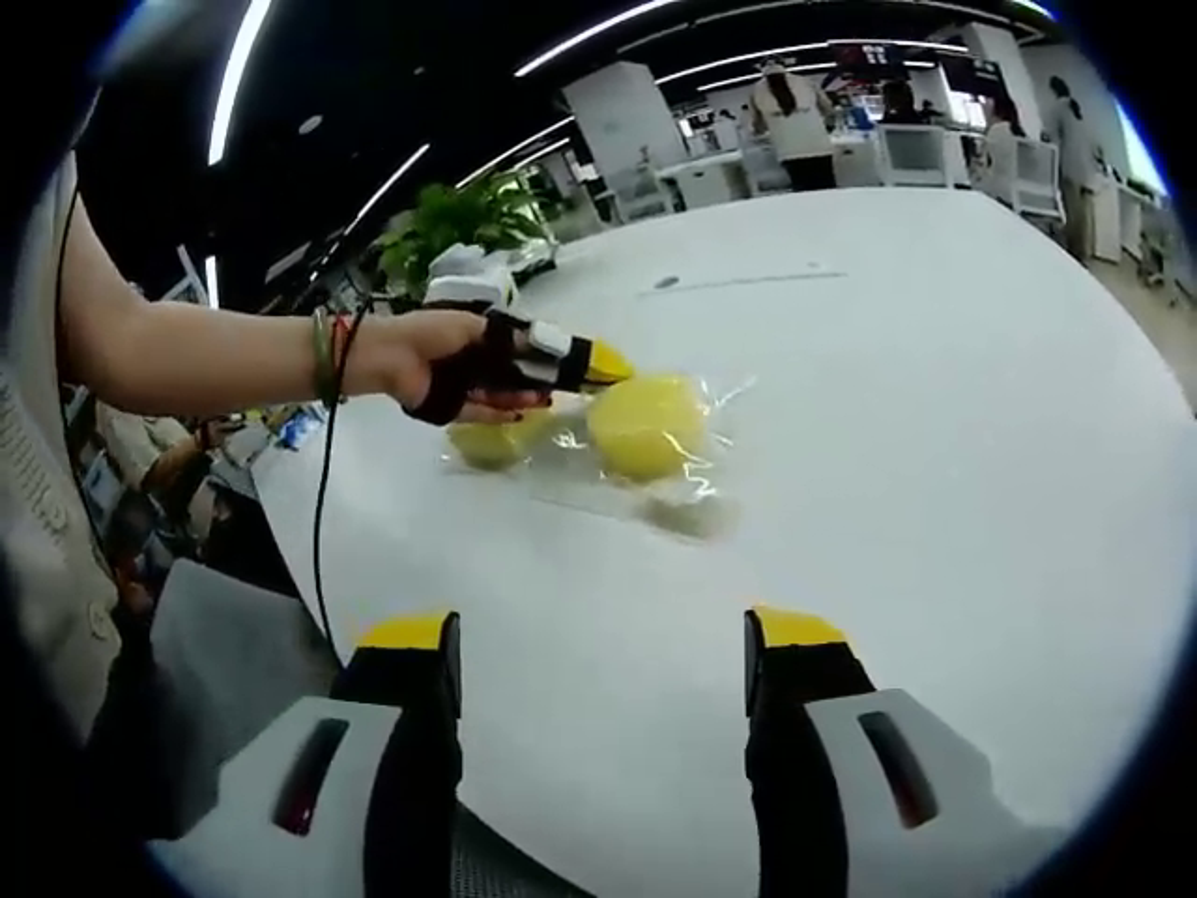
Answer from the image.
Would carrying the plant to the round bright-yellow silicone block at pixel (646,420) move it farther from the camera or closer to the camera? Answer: closer
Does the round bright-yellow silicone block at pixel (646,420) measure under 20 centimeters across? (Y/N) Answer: Y
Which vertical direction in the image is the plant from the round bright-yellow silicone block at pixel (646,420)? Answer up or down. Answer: up
